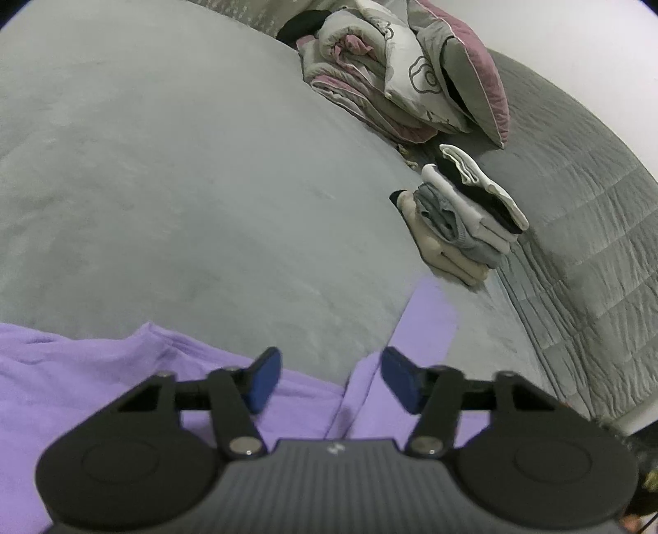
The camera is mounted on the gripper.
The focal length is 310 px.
> Answer this for the image: point x=140, y=337 closer to the camera than point x=560, y=243?
(1) No (2) Yes
2
> What's the range from the camera to point x=87, y=173?
(1) 79 mm (2) 169 mm
2
> In terms of distance to the camera, which is greater: point x=416, y=296 or point x=117, y=144?
(1) point x=117, y=144 (2) point x=416, y=296
2
